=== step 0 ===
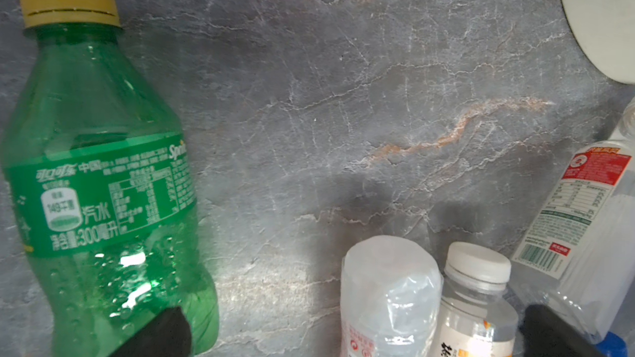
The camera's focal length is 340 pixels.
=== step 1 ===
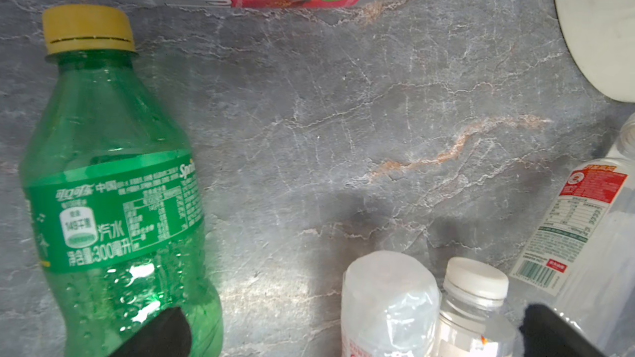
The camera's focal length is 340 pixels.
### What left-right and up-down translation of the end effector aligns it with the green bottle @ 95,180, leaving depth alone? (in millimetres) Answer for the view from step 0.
left by 88, up by 22

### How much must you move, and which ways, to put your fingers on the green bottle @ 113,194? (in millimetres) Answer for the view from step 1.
left by 86, up by 13, forward by 43

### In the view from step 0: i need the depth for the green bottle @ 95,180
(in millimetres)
119

